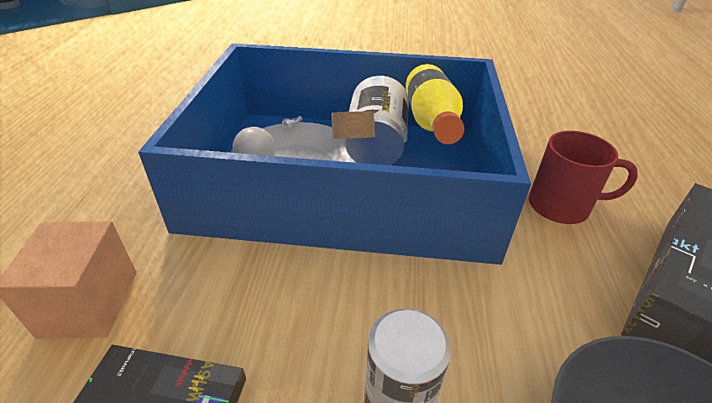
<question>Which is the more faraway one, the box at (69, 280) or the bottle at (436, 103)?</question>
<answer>The bottle is more distant.</answer>
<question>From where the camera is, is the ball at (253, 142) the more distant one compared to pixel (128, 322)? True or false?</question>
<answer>true</answer>
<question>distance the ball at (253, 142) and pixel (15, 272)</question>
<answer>They're about 290 millimetres apart.</answer>
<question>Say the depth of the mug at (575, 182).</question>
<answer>Roughly 514 millimetres from the viewpoint.</answer>
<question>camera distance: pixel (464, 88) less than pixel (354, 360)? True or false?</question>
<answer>false</answer>
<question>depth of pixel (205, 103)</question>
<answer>About 575 millimetres.</answer>
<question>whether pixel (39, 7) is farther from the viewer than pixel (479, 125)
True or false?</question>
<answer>true</answer>
